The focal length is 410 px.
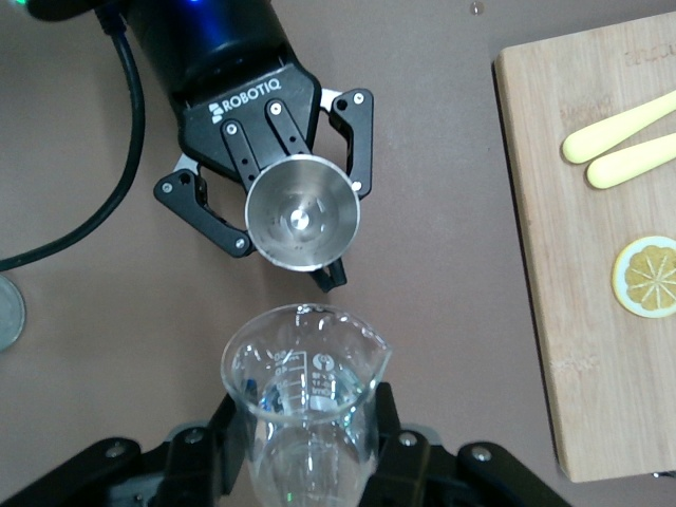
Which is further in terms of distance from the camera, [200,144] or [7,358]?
[7,358]

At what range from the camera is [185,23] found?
0.163 m

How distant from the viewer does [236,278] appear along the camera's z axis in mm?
329

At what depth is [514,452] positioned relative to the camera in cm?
32.4

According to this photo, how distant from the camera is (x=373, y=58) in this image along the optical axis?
1.027 ft

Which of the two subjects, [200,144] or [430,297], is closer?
[200,144]

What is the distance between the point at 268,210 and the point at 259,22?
0.079 meters

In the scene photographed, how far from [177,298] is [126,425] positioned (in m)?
0.118

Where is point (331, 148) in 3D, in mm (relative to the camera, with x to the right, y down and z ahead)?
(-7, -83, 319)

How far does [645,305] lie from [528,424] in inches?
4.90

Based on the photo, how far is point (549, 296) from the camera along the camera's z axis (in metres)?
0.300

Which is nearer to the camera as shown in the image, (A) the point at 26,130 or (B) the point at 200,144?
(B) the point at 200,144

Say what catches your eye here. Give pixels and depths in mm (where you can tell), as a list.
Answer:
- cup [301, 218]: 173 mm
- clear glass beaker [306, 392]

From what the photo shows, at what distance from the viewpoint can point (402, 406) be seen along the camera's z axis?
0.327 m

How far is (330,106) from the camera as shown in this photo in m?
0.196

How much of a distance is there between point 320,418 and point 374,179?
0.221 m

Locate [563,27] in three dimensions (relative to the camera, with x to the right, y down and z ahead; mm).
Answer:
(167, -170, 303)

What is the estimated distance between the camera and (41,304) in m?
0.339
